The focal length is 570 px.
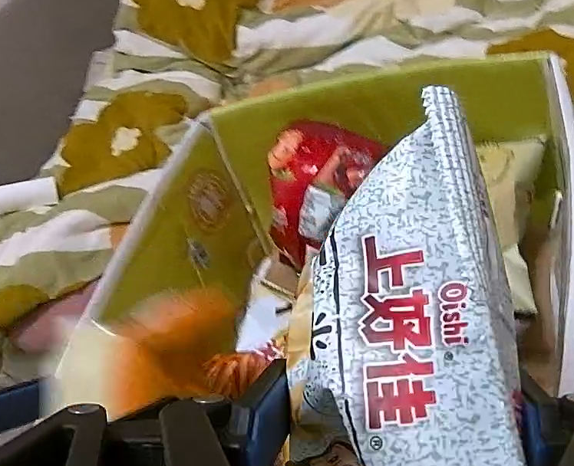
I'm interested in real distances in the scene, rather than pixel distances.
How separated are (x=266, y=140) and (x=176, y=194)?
0.076m

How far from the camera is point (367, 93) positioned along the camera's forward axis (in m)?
0.364

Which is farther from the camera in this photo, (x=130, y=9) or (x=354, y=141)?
(x=130, y=9)

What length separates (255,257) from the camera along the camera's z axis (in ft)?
1.472

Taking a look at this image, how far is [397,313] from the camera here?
4.67 inches

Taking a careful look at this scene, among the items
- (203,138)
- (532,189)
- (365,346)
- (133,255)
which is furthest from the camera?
(203,138)

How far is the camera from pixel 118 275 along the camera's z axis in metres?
0.340

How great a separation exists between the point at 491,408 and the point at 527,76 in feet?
0.859

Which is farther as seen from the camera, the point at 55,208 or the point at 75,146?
the point at 75,146

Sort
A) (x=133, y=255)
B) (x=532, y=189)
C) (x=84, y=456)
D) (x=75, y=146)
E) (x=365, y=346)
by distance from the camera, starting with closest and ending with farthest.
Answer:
(x=84, y=456) < (x=365, y=346) < (x=532, y=189) < (x=133, y=255) < (x=75, y=146)

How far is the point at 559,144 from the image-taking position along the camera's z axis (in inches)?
10.71

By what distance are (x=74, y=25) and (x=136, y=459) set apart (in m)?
1.535

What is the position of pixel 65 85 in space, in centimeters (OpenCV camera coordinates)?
(-57.0, -36.7, 134.1)

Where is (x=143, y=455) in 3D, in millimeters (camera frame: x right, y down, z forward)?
(-26, 38, 91)

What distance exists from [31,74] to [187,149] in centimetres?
108.4

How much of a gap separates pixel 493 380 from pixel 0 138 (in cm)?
131.1

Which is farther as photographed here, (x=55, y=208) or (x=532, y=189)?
(x=55, y=208)

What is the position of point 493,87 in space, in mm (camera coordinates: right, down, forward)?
(123, -89, 323)

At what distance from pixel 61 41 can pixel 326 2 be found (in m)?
0.707

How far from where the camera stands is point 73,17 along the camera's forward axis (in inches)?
54.80

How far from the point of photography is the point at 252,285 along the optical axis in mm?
441

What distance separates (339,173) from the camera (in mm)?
331

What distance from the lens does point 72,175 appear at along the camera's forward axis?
105.6 centimetres
